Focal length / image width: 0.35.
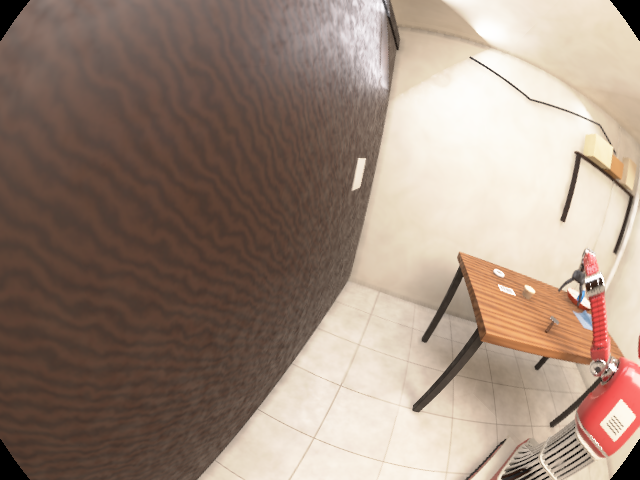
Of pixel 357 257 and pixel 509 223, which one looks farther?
pixel 357 257

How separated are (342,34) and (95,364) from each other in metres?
1.123

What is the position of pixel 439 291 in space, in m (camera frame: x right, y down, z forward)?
(1.171, 0.505, 1.973)

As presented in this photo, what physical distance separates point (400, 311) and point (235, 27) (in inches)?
87.29

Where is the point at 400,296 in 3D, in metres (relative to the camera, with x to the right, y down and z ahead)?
(0.820, 0.575, 2.163)

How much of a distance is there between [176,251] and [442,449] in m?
1.588

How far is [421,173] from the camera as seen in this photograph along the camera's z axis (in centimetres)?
172.9

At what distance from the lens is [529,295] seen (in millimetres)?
898

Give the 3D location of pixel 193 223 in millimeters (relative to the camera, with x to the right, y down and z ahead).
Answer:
(-230, -30, 368)

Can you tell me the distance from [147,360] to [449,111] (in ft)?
7.297

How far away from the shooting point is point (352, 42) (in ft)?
2.217

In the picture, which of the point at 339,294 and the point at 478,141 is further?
the point at 339,294

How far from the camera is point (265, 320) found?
77.0 cm

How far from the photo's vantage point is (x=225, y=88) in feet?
1.042

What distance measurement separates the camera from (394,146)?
1.747 m

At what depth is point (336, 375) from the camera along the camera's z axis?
128.4cm

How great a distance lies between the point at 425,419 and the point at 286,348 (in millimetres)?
990

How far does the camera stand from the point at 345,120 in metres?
0.888

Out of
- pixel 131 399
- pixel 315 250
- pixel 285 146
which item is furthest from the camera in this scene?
pixel 315 250

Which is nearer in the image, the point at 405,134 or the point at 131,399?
the point at 131,399

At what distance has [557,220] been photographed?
1.252 meters

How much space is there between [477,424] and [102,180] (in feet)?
6.474

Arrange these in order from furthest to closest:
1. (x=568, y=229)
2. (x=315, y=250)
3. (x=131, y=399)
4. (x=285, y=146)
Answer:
(x=568, y=229)
(x=315, y=250)
(x=285, y=146)
(x=131, y=399)
